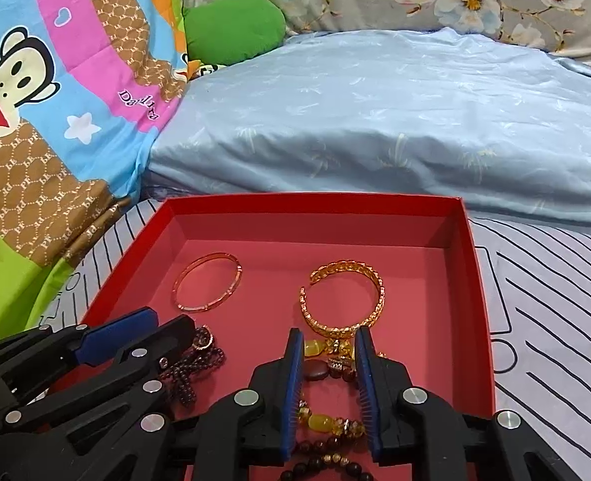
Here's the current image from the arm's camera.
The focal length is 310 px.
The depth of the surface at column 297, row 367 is 9.4 cm.
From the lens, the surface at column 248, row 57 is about 82.0 cm away.
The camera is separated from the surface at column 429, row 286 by 19.4 cm.
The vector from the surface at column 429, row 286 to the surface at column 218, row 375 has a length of 15.1 cm.
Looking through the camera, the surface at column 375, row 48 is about 65.7 cm away.
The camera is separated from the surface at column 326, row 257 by 23.3 cm.
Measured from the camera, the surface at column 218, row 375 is 17.8 cm away.
